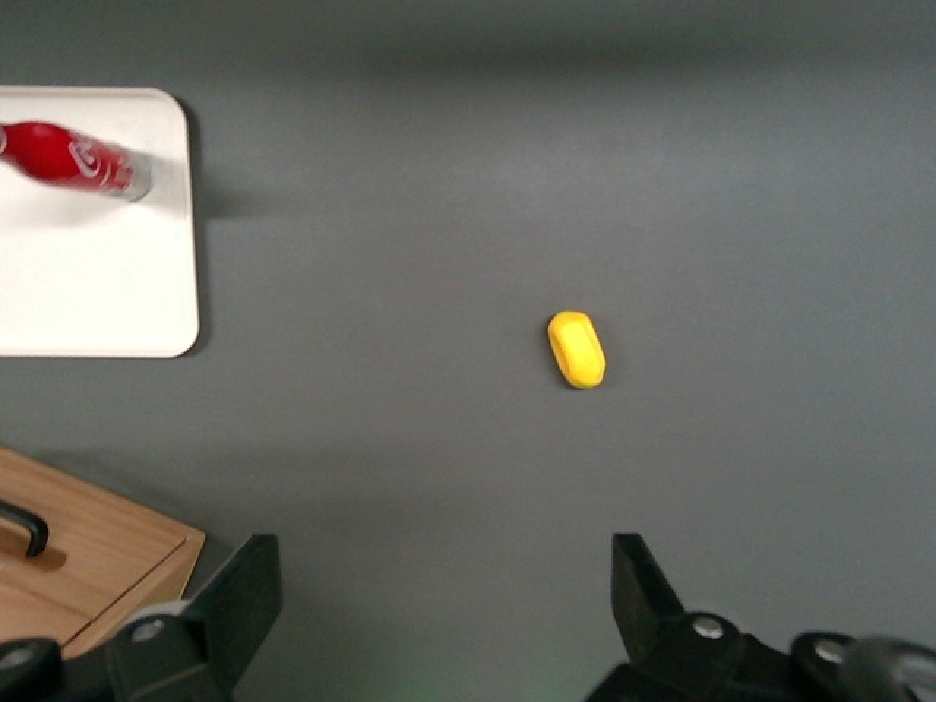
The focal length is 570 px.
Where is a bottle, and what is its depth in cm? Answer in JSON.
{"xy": [53, 154], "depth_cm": 44.9}
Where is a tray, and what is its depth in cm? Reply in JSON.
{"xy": [98, 281], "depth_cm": 58.4}
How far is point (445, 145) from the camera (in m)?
0.57
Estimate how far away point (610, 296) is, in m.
0.59
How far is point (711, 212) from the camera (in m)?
0.58
